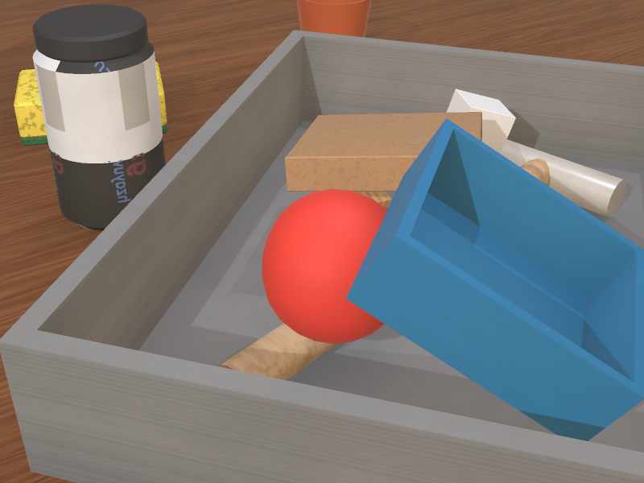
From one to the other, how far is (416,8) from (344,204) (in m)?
0.64

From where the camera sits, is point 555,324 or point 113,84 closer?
point 555,324

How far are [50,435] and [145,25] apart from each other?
0.842 feet

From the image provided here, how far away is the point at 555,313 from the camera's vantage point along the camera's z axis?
0.39 m

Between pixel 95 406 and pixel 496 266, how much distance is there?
19.3 cm

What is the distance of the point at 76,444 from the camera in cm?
35.4

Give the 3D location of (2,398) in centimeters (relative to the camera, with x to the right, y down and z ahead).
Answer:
(-15.8, 7.8, 41.2)

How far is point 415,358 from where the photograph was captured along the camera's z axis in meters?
0.44

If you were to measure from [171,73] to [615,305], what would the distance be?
51.8cm

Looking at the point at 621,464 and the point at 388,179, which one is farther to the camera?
the point at 388,179

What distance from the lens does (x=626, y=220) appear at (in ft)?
1.83

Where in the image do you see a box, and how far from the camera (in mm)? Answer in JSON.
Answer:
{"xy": [365, 149], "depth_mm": 462}

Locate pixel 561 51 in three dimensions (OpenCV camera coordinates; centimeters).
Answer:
(24.2, -19.3, 84.3)

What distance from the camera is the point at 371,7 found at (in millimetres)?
956

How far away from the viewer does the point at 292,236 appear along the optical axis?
373mm

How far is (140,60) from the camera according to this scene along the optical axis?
0.50 meters

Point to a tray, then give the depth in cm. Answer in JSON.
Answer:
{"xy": [522, 266], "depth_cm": 40.7}

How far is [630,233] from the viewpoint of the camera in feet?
1.78

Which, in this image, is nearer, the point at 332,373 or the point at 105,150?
the point at 332,373
